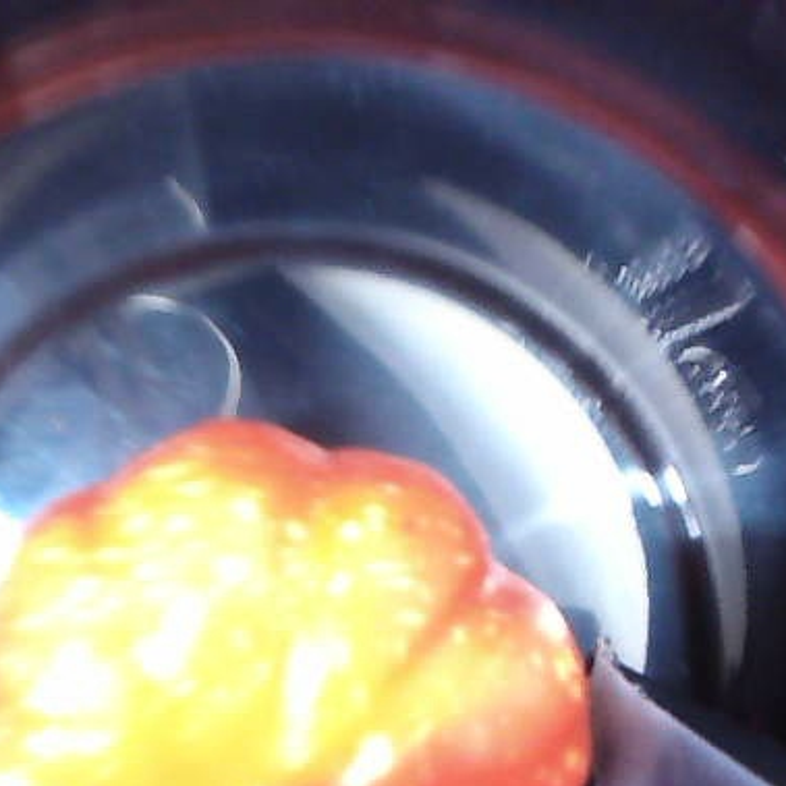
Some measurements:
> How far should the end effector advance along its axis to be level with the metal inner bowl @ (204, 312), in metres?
Around 0.041 metres to go.
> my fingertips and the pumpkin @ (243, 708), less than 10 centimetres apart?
Yes.
